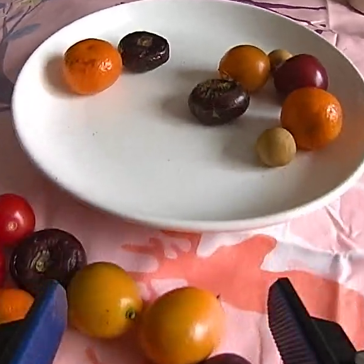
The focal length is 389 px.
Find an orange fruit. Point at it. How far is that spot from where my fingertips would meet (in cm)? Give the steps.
Where the fingertips would meet: pixel (173, 295), depth ~ 12.9 cm
Orange fruit: pixel (243, 67), depth ~ 26.4 cm
Forward = object depth - fingertip depth = 26.4 - 12.9 = 13.5 cm
Right of the fingertips ~ 5.1 cm
Down from the fingertips ~ -12.2 cm
Total distance = sqrt(forward**2 + right**2 + down**2) = sqrt(13.5**2 + 5.1**2 + (-12.2)**2) = 18.9 cm
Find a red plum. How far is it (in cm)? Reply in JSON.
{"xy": [300, 74], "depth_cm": 25.4}
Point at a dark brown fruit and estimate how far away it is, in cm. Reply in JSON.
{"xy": [144, 51], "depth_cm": 29.0}
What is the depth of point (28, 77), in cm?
26.1
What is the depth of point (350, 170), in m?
0.21
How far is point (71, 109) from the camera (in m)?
0.27
